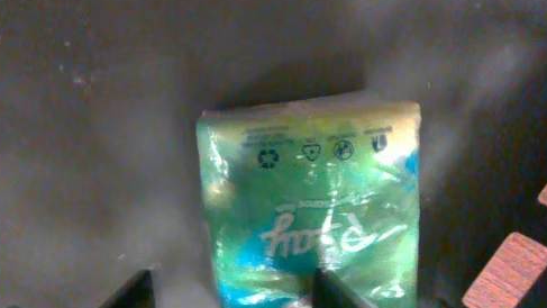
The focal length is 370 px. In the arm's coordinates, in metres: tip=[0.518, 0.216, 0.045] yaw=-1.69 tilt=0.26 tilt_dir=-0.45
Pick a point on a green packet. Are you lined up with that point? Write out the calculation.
Green packet: at (325, 182)
Going straight down, the gripper lands at: (231, 288)
Offset right in the image ≈ 0.022 m
Offset up in the image ≈ 0.030 m
Image right, in the arm's axes = (cos(yaw), sin(yaw)) = (cos(-1.69), sin(-1.69)) = (-0.119, -0.993)
Image up, in the arm's axes = (-sin(yaw), cos(yaw)) = (0.993, -0.119)
Move = offset right × image right + offset up × image up = 0.022 × (-0.119, -0.993) + 0.030 × (0.993, -0.119) = (0.027, -0.025) m
New position = tip + move = (0.518, 0.216) + (0.027, -0.025) = (0.545, 0.191) m
Length of the move = √(0.027² + (-0.025)²) = 0.037 m
Lined up (within 0.02 m)? 0.037 ≥ 0.02, so no
